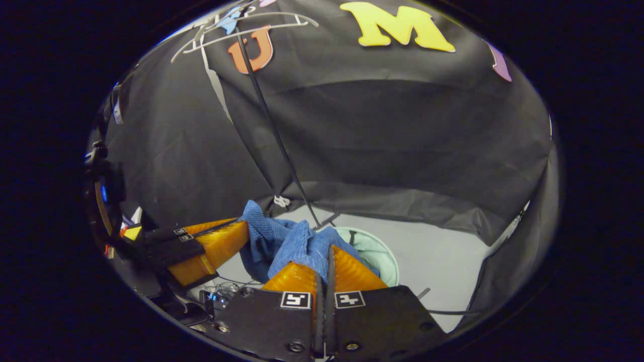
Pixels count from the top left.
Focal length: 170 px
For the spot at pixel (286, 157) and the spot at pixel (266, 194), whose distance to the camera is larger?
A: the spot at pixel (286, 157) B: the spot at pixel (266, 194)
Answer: B
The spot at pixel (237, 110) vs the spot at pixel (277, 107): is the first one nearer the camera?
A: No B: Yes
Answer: A
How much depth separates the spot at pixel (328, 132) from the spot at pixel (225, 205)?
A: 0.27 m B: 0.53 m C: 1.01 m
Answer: A
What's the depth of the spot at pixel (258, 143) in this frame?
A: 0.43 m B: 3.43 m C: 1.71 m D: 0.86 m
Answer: D
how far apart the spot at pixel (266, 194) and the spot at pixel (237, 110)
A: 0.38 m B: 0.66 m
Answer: B
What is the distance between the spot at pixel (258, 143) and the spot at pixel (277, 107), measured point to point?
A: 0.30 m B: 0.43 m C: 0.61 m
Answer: A
